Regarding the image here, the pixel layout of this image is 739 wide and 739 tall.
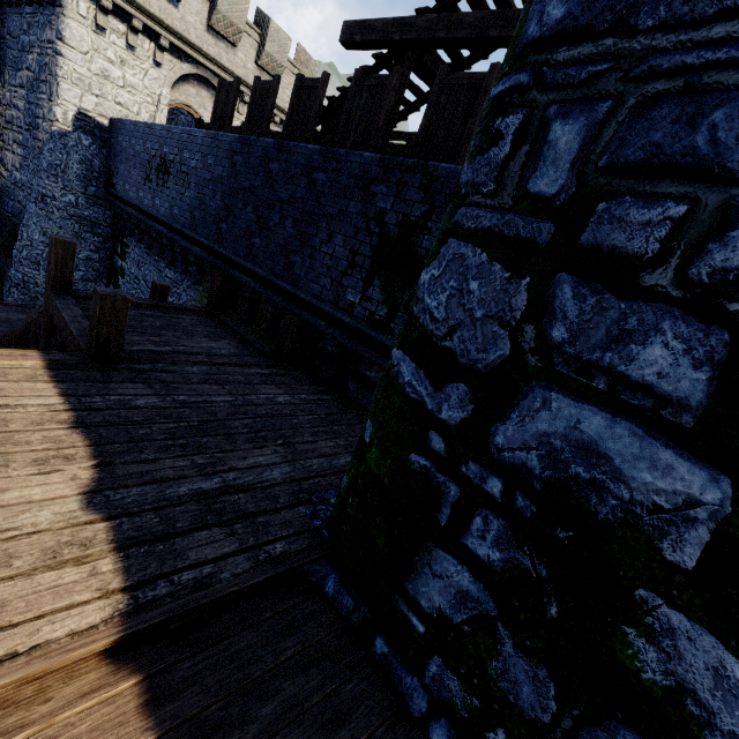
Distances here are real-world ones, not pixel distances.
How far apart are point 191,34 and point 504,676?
69.9ft

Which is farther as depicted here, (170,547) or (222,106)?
(222,106)

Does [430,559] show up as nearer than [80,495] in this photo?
Yes

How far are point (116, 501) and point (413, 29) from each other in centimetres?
851

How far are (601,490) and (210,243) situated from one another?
951 cm

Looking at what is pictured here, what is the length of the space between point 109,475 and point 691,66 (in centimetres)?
467

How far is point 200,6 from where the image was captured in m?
14.6

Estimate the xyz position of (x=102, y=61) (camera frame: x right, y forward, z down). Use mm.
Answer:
(-9727, 13445, -11197)

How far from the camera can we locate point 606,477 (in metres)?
1.83

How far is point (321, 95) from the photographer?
25.9ft

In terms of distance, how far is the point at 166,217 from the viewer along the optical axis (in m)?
10.8

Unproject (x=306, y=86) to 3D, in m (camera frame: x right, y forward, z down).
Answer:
(-1.40, 8.24, -6.32)

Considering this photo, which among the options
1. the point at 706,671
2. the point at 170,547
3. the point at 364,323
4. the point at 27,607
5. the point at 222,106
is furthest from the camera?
the point at 222,106

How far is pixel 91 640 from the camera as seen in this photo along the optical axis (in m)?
2.09

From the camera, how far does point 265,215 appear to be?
761 centimetres

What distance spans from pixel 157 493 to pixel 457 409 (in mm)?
2716

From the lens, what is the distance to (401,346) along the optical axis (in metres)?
2.88

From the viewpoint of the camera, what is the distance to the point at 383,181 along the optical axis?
561 cm

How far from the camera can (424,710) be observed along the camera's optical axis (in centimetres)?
244

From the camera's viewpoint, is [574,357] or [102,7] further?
[102,7]

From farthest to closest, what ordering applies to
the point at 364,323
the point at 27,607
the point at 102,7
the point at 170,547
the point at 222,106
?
the point at 102,7, the point at 222,106, the point at 364,323, the point at 170,547, the point at 27,607

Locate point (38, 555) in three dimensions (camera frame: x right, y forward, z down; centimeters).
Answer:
(-219, 244, 123)

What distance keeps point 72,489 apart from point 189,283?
9167mm
